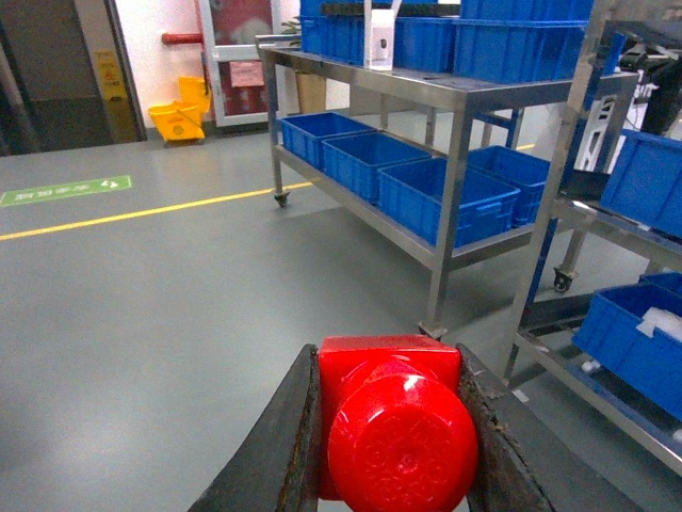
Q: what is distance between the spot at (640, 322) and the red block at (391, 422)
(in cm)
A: 120.5 centimetres
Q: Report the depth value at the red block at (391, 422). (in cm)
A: 7.2 centimetres
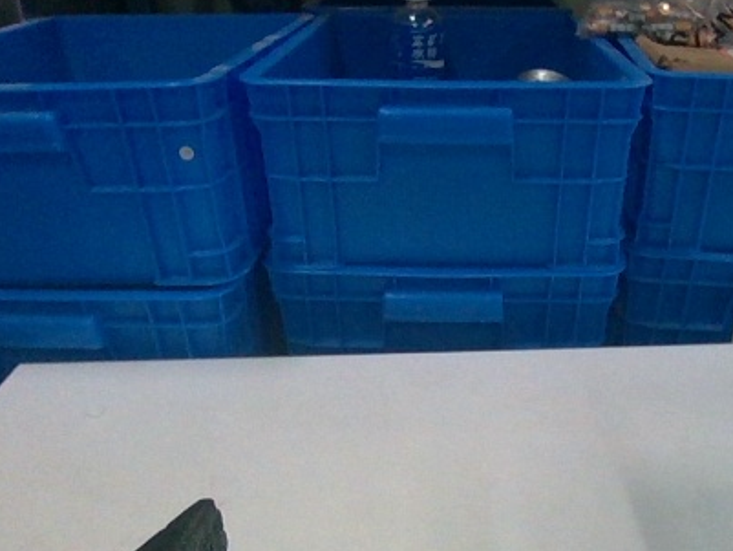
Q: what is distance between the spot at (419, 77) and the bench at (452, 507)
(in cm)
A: 57.4 centimetres
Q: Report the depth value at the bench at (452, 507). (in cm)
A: 44.5 centimetres
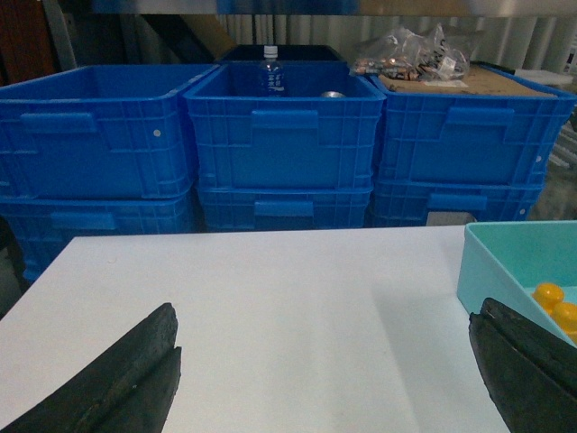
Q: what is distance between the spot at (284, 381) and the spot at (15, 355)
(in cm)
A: 29.4 centimetres
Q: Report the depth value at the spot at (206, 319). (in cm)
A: 44.1 centimetres
